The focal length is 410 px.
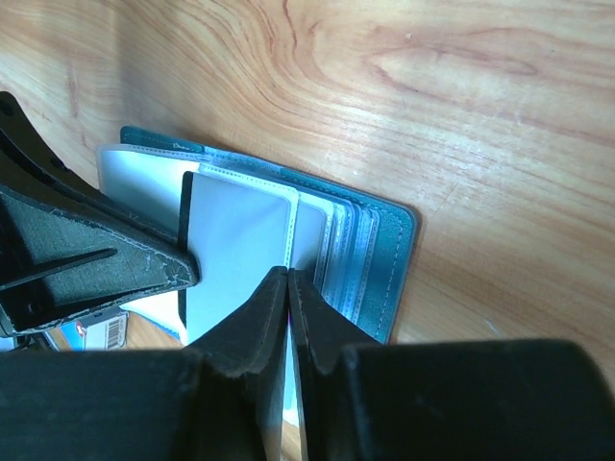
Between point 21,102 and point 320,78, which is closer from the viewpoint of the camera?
point 320,78

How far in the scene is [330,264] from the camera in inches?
5.75

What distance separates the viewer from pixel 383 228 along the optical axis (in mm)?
136

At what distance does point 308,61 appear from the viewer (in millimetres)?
144

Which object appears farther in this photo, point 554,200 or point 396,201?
point 396,201

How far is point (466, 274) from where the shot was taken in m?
0.124

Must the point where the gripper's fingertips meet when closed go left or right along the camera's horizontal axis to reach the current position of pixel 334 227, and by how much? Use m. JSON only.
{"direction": "right", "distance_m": 0.020}

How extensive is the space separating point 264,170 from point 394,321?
77 millimetres

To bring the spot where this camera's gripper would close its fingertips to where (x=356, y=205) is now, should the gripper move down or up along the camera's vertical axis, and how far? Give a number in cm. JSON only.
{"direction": "up", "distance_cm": 2.6}

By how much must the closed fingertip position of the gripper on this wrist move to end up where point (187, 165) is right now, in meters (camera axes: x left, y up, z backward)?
(0.039, 0.044, -0.020)

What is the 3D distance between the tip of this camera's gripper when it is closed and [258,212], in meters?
0.026

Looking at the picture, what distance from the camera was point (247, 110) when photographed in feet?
0.557

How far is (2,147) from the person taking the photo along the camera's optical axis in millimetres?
171

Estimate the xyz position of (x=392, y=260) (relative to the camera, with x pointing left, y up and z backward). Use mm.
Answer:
(-28, -10, -137)

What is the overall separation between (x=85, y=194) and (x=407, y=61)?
0.473 feet

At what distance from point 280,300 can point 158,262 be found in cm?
8.4

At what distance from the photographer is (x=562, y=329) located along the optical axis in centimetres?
11.0

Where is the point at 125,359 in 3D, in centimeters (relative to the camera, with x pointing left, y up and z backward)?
(1.5, -1.1, -3.3)

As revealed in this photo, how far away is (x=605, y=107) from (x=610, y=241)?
31 millimetres

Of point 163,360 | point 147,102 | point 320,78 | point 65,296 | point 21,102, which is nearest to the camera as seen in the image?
point 163,360

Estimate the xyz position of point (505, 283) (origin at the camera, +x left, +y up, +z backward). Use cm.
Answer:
(-5.6, -1.5, -11.7)

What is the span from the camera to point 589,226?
0.331 ft

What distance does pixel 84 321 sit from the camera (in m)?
0.272

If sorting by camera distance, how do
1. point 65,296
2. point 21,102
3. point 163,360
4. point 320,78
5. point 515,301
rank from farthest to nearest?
point 21,102 → point 65,296 → point 320,78 → point 515,301 → point 163,360

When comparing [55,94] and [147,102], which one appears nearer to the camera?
[147,102]

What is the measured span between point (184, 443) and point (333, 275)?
4.55 inches

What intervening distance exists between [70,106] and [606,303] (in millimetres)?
320
